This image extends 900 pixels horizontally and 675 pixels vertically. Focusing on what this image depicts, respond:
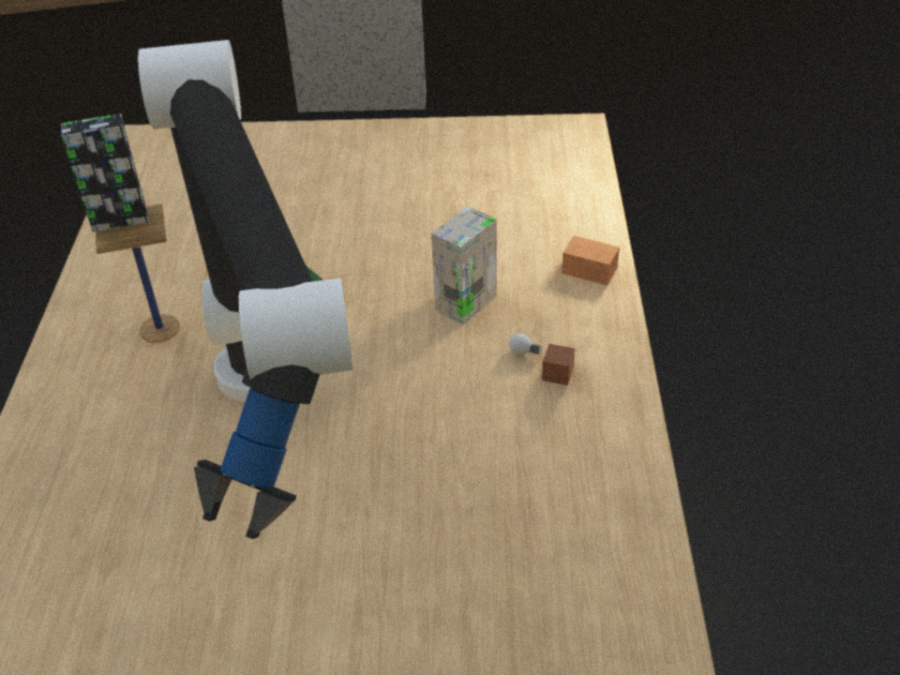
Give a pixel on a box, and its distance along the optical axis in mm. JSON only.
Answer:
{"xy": [464, 264], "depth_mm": 1721}

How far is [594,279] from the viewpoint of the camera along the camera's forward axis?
6.141ft

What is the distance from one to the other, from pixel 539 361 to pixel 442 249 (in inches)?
9.48

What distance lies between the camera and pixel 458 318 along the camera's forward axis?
1.80 meters

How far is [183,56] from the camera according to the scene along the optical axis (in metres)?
1.29

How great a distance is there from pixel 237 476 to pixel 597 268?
0.92 m

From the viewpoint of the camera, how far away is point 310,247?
1976 mm

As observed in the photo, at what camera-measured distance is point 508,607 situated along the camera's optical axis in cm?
139.5

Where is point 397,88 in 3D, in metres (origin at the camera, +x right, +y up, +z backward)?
(-0.177, 0.833, -3.549)

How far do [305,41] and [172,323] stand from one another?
1869mm

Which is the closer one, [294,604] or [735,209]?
[294,604]

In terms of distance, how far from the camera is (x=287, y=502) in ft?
3.69

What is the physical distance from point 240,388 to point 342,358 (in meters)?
0.60

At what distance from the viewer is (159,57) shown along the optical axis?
128.4 cm

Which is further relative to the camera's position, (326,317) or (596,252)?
(596,252)

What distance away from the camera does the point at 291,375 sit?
110.1 centimetres

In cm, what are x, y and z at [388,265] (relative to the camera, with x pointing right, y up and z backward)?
(-11.2, 13.0, -192.8)

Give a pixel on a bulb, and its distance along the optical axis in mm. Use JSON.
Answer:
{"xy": [523, 345], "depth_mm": 1724}
